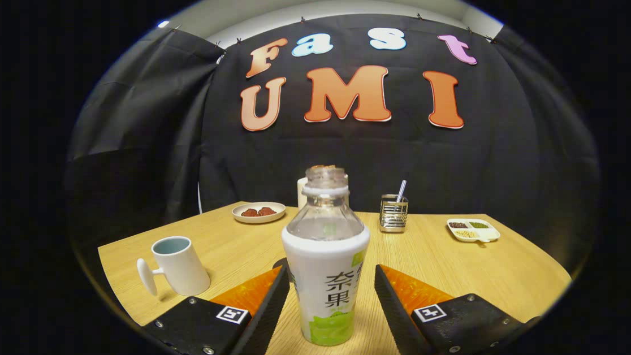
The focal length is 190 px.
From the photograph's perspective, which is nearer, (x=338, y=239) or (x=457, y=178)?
(x=338, y=239)

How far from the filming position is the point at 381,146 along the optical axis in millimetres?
584

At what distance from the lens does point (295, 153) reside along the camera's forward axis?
2.275 feet

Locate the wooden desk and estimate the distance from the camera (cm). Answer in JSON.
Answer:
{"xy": [462, 270], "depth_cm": 20.0}

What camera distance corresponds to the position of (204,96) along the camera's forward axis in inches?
34.09

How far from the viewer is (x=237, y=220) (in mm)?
513

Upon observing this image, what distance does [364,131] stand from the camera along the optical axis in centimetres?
60.0

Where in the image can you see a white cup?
(178, 265)

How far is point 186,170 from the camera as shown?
32.36 inches

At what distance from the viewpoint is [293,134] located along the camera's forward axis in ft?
2.273

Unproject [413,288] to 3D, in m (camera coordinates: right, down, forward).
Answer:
(0.062, 0.081, 0.086)

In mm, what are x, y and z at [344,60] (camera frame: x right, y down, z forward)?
(99, -551, 601)

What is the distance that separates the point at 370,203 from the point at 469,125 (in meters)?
0.501

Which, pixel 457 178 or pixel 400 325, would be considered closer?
pixel 400 325

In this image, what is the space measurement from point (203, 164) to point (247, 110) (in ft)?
1.387

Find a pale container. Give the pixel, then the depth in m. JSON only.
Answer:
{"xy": [308, 190], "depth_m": 0.112}

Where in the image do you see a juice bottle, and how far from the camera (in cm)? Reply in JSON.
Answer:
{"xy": [327, 265], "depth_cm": 9.3}

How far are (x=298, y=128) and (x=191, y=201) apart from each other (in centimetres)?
74.4

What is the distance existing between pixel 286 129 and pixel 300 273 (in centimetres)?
67.1

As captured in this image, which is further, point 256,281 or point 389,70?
point 389,70

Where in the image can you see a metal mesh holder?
(394,213)

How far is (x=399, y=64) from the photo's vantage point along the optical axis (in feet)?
1.737
